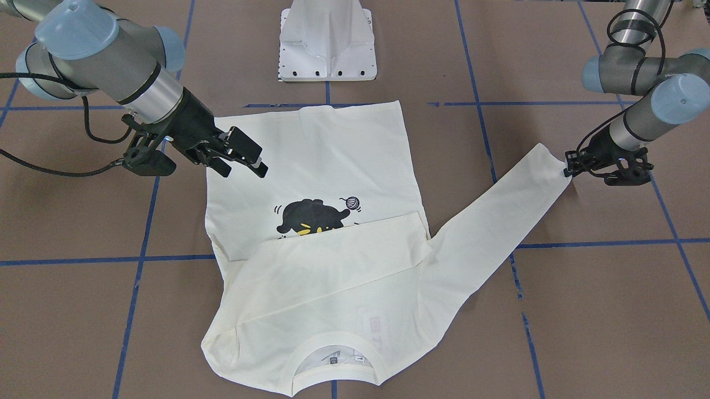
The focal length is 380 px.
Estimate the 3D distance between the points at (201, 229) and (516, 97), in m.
0.88
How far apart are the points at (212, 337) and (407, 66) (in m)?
0.83
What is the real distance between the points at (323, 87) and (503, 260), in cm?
62.8
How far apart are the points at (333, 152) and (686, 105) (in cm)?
67.0
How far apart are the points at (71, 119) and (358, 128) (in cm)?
70.6
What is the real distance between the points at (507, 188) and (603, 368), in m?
0.42
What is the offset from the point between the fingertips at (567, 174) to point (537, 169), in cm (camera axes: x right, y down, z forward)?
-7.2, -1.1, 0.3
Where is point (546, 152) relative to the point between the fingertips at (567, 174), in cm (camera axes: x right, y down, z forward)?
-4.3, -5.7, 2.0
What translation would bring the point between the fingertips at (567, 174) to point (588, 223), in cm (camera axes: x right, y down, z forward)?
2.1, 11.9, -5.1
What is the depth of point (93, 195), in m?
0.86
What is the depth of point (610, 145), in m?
0.77
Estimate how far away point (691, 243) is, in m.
0.88
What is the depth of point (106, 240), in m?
0.82
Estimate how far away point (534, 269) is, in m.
0.84
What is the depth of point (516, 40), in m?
1.13
